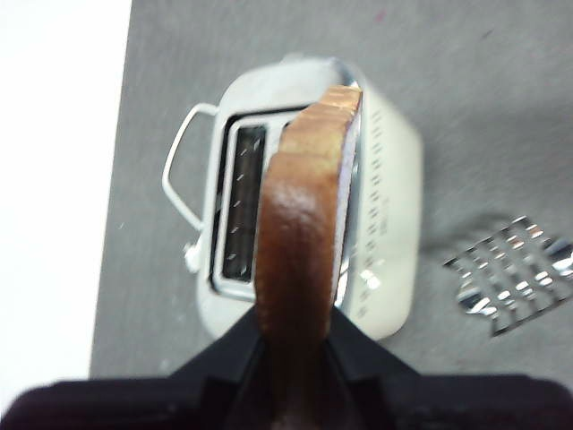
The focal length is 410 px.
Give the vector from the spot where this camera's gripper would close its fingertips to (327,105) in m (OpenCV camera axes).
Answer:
(0.009, -0.063, 0.001)

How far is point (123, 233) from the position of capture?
2.492 feet

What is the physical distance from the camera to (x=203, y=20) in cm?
69.5

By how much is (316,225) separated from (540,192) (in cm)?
38.7

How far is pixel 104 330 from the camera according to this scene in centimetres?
76.1

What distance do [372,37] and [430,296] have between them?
12.75 inches

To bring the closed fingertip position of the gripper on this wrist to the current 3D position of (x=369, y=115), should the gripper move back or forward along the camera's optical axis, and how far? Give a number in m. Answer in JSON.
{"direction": "forward", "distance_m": 0.196}

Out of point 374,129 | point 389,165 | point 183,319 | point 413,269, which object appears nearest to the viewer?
point 374,129

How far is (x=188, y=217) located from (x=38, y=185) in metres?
0.271

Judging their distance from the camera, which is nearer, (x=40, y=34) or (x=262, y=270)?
(x=262, y=270)

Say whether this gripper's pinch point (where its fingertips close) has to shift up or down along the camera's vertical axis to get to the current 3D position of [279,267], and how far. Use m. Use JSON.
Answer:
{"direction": "up", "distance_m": 0.018}

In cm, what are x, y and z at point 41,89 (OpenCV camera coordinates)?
(-43.0, -21.6, 69.7)

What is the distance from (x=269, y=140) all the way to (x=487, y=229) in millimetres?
240

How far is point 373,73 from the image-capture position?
1.664 ft

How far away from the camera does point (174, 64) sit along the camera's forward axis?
72.6cm

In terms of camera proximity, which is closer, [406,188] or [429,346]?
[406,188]

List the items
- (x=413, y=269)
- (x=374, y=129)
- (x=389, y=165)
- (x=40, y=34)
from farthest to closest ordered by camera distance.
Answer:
1. (x=40, y=34)
2. (x=413, y=269)
3. (x=389, y=165)
4. (x=374, y=129)

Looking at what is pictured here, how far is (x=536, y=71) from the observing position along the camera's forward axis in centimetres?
40.7

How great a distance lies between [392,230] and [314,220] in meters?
0.291

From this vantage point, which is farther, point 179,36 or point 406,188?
point 179,36

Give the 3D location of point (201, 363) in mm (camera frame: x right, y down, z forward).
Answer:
(-19, 30, 84)

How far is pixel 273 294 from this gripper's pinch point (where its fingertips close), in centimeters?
3.5

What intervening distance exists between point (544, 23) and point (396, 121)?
0.632 feet

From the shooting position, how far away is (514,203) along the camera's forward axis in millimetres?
405

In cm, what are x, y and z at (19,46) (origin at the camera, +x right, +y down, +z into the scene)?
(-45.2, -28.0, 67.0)

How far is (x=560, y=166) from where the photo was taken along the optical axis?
387 mm

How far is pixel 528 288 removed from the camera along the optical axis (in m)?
0.389
